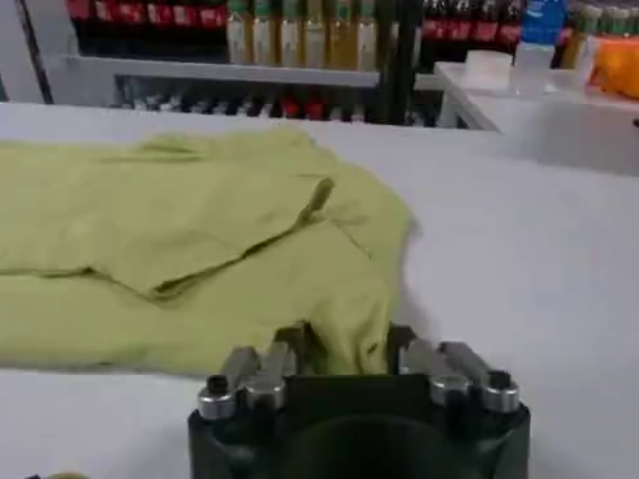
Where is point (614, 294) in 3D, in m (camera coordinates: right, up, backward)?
(0.181, -0.034, -0.252)

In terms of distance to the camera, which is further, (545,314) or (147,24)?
(147,24)

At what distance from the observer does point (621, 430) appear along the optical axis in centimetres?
17.8

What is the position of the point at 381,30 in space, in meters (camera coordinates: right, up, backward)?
(0.168, 0.560, -1.139)

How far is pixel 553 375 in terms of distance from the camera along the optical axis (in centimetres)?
20.2

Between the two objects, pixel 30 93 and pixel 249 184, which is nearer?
pixel 249 184

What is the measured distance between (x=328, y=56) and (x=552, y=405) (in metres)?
1.155

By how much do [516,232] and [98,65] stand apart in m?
1.309

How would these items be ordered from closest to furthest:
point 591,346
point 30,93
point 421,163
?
point 591,346, point 421,163, point 30,93

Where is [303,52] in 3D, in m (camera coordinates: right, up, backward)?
(-0.043, 0.515, -1.180)

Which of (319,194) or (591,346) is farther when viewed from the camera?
(319,194)

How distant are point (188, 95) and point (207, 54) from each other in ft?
0.441

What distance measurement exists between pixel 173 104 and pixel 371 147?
1007 millimetres

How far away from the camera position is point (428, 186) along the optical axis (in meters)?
0.359

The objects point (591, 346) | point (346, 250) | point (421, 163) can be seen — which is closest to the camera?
point (591, 346)

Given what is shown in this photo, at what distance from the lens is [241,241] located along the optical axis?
27.9cm

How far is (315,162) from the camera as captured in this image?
15.41 inches

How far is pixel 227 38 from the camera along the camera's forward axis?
117.7cm

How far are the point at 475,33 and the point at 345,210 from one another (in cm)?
107.3

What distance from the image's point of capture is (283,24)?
3.788 feet

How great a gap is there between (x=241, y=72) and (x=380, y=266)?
3.526ft

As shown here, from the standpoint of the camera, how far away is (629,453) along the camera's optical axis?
170mm

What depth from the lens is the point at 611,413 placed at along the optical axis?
0.185m
